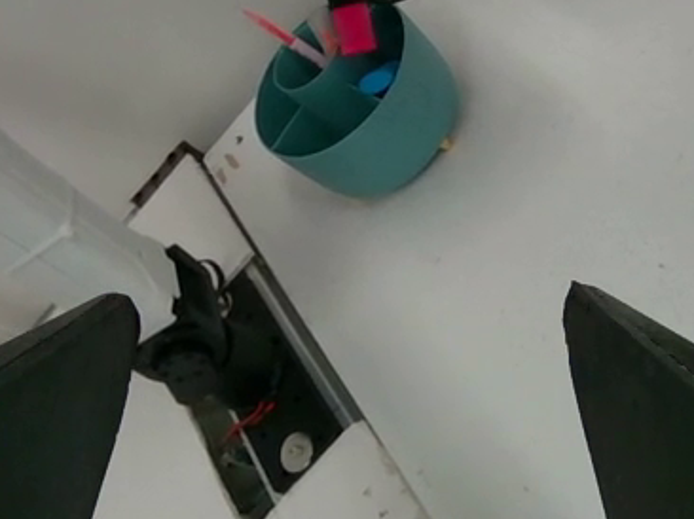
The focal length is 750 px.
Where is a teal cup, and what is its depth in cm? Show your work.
Position in the image: (361, 146)
Edge pixels: (269, 149), (447, 70)
Span in the image = √((447 - 269)² + (149 - 70)²) = 195 px
Physical span ≈ 14.9 cm
Depth = focal length × physical span / span in the image = 750 × 14.9 / 195 = 57.3 cm
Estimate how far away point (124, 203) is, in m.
0.836
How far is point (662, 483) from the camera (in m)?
0.099
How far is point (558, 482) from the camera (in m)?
0.437
